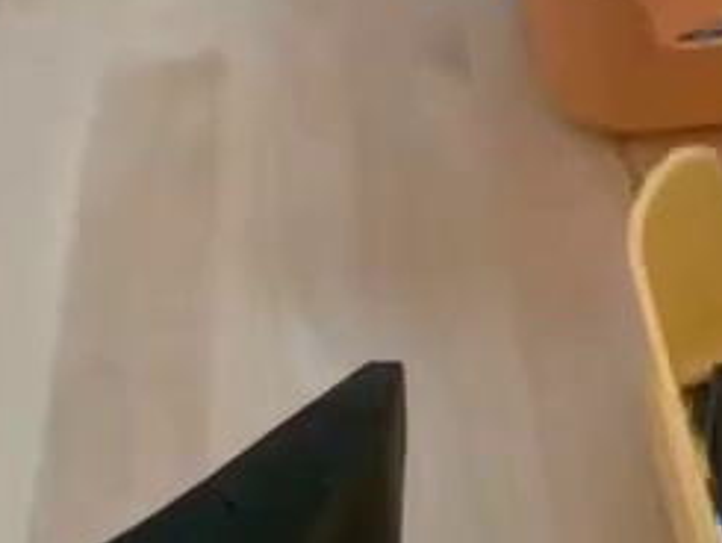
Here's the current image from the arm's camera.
What's the distance from my viewpoint to pixel <33, 506>? I need it in centimetres. Round it. Answer: 28
What depth would a depth sensor at the camera report for pixel <86, 520>? I need it in centimetres. Round it. Answer: 28
Does the gap between the lens and pixel <467, 146> exceed 78 centimeters? Answer: no
Tell me how far it is between pixel <33, 506> and pixel <467, 146>. I need it in centimetres. Round it. Answer: 18
Length of the straight line joining pixel <275, 33> and pixel <86, 520>? I need it in centimetres. Round it. Answer: 21
Which object, pixel <225, 267> or pixel <275, 33>, has more distance to the camera? Answer: pixel <275, 33>
What depth would a depth sensor at the camera report for pixel <310, 110>? I need it in centimetres. Round it. Answer: 36
Tell me how far into the scene pixel <104, 42> sits, measured from the camera. I need it in centimetres. Round it. Answer: 40
